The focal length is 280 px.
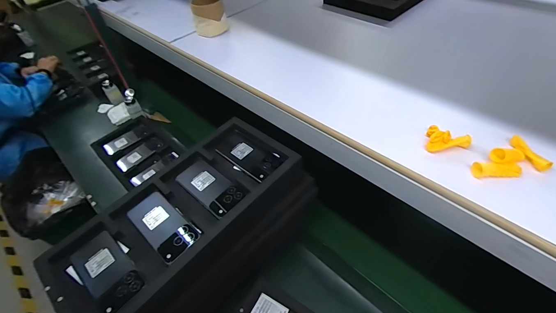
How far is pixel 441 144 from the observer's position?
412 millimetres

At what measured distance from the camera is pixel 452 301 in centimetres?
74.8

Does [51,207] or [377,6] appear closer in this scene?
[377,6]

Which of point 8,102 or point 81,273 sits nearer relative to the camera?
point 81,273

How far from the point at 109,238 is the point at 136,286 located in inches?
4.83

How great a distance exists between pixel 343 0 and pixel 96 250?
2.796 ft

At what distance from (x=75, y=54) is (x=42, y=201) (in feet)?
2.45

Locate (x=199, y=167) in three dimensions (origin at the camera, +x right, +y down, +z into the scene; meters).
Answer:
(-0.173, 0.025, 0.628)

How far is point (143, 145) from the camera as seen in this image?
3.437ft

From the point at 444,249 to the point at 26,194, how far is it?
4.810 ft

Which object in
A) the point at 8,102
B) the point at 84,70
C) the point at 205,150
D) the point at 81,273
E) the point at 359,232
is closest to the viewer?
the point at 81,273

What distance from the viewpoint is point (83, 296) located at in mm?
465

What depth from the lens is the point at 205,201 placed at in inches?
22.46

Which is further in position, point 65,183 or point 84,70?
point 84,70

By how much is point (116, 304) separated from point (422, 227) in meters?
0.77

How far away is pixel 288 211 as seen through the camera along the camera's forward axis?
0.66 meters

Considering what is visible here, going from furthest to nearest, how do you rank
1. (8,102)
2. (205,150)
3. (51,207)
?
(51,207)
(8,102)
(205,150)

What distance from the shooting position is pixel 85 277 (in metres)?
0.49

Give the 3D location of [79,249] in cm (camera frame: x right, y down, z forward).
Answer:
(-36.1, 17.0, 51.8)

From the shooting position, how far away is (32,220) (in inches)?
43.04

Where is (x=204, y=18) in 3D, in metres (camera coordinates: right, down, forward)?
(-0.186, -0.347, 0.717)

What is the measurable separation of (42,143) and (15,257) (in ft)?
2.73

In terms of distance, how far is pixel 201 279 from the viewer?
54.5cm
